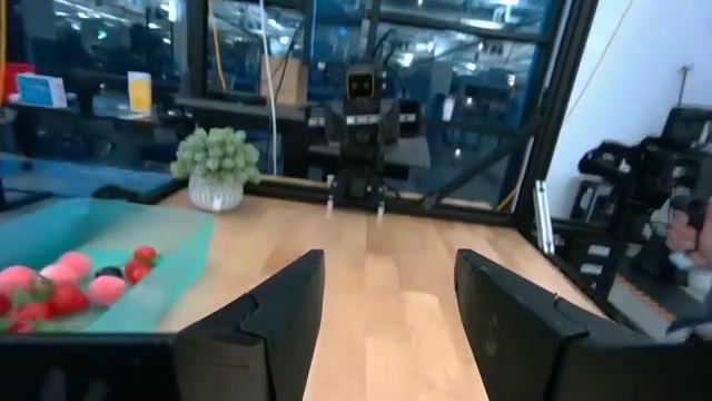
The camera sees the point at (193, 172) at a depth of 0.617 meters.
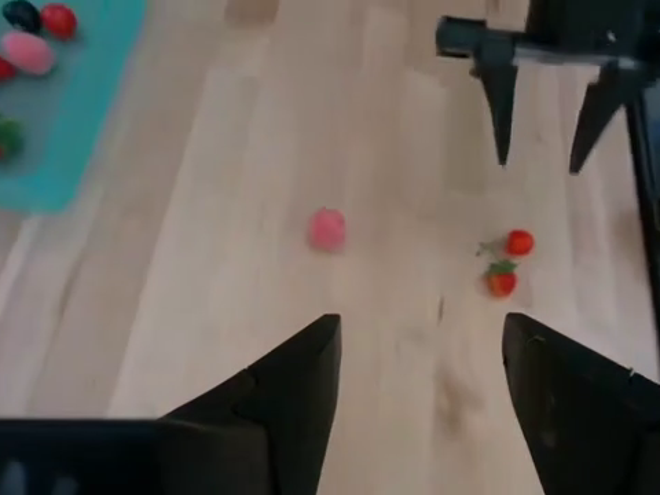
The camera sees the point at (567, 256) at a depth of 0.423 meters.
